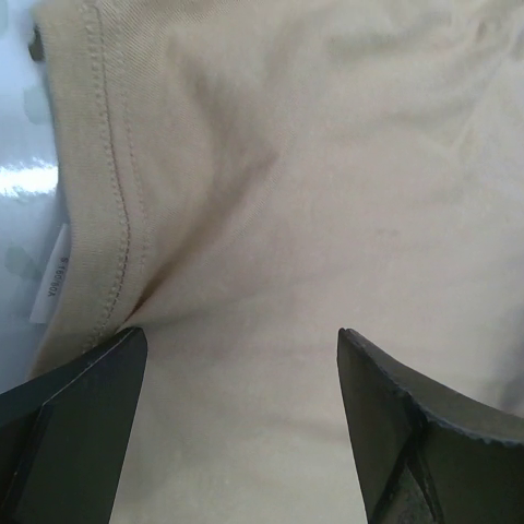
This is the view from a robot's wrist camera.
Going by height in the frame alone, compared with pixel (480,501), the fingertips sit higher.
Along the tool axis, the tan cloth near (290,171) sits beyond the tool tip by 7 centimeters.
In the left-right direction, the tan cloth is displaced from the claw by 2 centimeters to the right.
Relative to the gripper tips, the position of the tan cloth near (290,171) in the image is higher.
